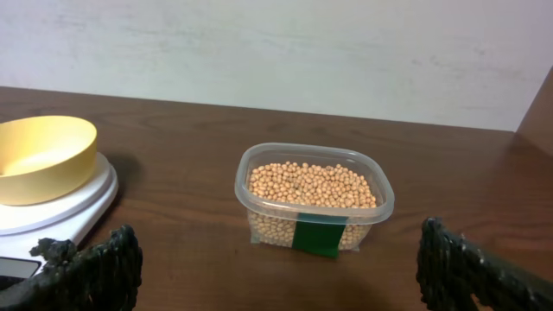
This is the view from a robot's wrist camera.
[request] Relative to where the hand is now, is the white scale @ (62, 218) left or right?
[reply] left
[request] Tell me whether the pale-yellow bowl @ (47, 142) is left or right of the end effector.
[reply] left
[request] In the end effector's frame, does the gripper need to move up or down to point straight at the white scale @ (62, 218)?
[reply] down
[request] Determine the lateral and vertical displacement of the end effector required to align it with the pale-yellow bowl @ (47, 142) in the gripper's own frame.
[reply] left 26.6 cm, then down 5.2 cm
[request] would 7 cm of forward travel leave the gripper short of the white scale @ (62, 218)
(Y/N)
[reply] Y
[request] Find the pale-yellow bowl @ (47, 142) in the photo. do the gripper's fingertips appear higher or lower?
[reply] lower
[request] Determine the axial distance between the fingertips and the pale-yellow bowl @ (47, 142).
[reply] roughly 22.6 cm
